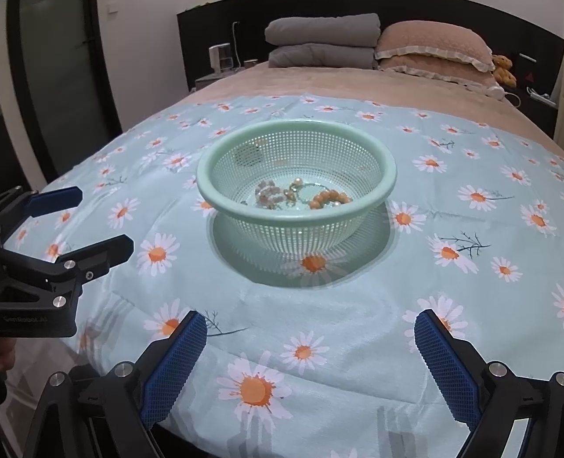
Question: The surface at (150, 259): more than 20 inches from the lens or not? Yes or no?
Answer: No

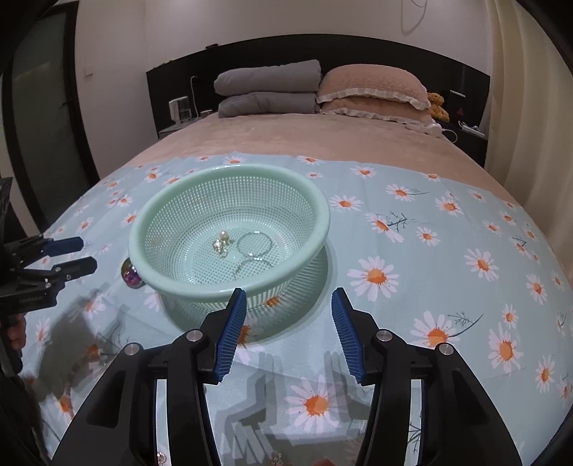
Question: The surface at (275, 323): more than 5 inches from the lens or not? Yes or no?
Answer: Yes

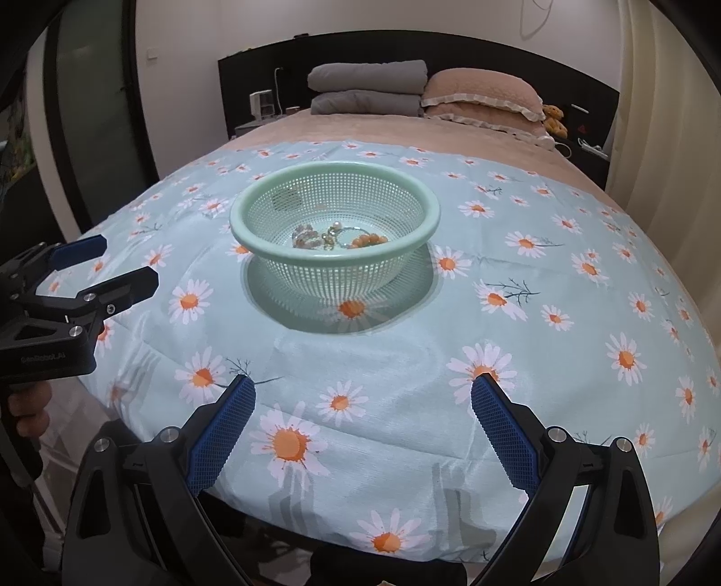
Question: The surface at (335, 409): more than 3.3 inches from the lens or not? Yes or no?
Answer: Yes

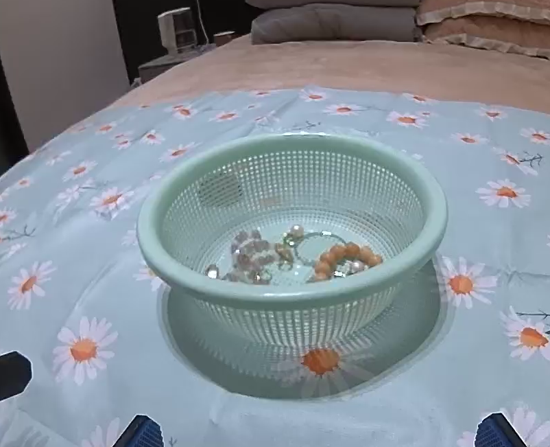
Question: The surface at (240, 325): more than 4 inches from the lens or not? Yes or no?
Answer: Yes

